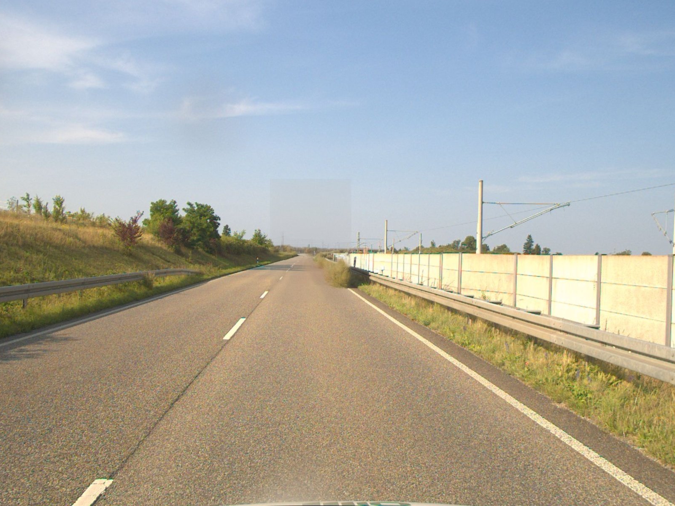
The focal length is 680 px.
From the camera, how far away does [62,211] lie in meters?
51.2

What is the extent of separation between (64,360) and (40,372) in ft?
3.64

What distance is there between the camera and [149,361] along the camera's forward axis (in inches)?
387

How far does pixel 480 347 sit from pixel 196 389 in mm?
4970

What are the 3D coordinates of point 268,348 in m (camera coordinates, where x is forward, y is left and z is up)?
(11.21, 1.15, -1.51)

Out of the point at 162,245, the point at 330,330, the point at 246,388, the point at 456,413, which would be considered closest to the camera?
the point at 456,413

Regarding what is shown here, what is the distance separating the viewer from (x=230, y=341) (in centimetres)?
1203

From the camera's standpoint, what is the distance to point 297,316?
1726cm

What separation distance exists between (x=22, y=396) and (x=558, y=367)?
21.4 feet

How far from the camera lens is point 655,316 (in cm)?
2244

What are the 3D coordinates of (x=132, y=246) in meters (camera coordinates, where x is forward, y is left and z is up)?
(43.96, 13.34, 0.39)

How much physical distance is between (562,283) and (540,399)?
24051 mm

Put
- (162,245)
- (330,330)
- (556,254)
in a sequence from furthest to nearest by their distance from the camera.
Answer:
1. (162,245)
2. (556,254)
3. (330,330)

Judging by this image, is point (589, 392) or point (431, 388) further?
point (431, 388)

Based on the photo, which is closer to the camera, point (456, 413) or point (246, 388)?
point (456, 413)

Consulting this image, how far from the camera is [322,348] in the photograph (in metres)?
11.3

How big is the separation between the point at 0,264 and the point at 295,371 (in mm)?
18505

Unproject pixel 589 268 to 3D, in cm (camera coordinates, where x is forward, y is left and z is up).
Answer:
(2747, -1008, -58)

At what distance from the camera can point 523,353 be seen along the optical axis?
388 inches

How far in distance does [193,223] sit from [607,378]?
217 ft

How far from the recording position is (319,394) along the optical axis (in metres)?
7.53

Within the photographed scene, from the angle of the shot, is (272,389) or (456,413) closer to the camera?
(456,413)

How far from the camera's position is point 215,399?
283 inches
